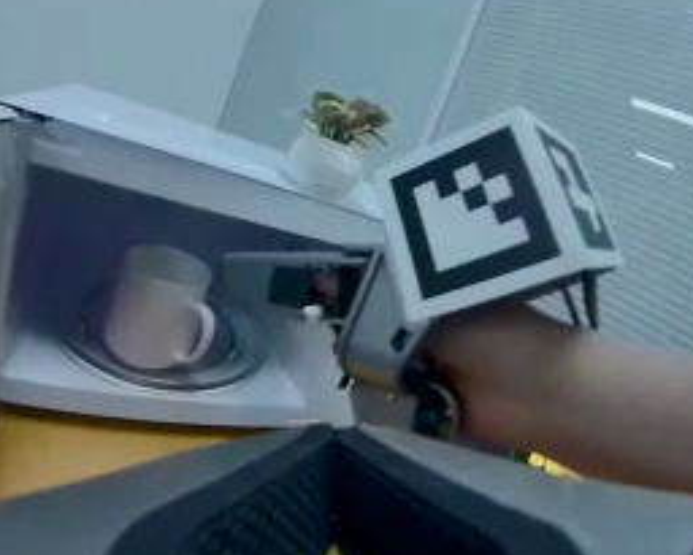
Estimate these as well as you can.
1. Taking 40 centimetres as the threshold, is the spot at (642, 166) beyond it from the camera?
Yep.
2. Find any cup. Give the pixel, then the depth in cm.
(155, 312), 32.3 centimetres
